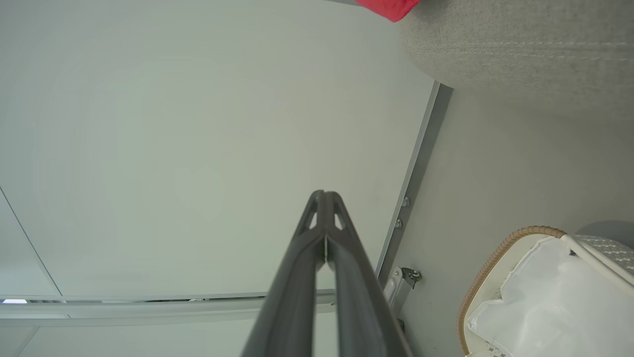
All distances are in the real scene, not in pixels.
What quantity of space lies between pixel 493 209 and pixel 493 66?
48.8 cm

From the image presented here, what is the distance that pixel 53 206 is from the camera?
2.154ft

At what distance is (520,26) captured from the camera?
0.532 feet

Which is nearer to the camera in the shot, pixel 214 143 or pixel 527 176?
pixel 527 176

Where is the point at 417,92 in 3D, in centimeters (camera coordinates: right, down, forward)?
(27.3, -28.4, 65.1)

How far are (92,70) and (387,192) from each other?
0.85 meters

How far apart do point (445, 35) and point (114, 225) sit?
943mm

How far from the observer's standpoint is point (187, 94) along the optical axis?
1.976 ft

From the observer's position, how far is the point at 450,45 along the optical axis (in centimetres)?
24.4

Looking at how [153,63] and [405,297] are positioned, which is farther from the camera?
[405,297]

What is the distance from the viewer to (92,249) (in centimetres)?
76.0

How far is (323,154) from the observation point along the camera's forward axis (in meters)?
0.72

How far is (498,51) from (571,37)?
0.204 ft

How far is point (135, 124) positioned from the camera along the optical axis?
61.2cm

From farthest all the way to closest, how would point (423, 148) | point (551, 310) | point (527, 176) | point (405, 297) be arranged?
point (405, 297) > point (423, 148) > point (527, 176) > point (551, 310)

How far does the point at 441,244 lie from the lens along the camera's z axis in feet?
2.48

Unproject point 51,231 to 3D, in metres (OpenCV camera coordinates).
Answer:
(-0.814, 0.106, 0.695)

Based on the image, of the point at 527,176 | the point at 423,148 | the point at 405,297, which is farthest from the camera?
the point at 405,297

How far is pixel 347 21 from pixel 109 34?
549 millimetres

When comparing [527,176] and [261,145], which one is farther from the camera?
[261,145]

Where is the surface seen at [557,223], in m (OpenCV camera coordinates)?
(0.450, 0.051, 0.432)

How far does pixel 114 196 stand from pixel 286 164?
513 millimetres

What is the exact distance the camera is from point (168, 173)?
0.69m
